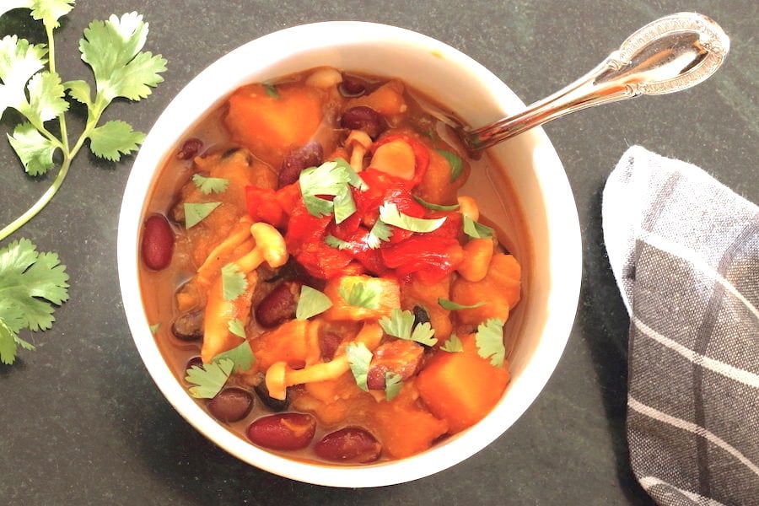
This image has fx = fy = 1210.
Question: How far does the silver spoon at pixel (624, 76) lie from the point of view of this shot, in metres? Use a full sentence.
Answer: Measured from the camera, the silver spoon at pixel (624, 76) is 0.333 m away.

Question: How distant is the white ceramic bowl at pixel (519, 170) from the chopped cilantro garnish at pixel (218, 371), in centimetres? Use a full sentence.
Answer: distance from the chopped cilantro garnish at pixel (218, 371) to the white ceramic bowl at pixel (519, 170) is roughly 10.6 cm

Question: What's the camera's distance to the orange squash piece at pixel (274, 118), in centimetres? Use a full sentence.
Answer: The range from the camera to the orange squash piece at pixel (274, 118) is 35.2 cm.

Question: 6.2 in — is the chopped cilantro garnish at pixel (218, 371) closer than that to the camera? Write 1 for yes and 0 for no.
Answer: 0

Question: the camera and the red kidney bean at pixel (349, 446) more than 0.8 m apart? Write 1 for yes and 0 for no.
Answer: 0

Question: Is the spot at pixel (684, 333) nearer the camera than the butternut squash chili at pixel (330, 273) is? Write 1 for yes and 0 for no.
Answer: 0

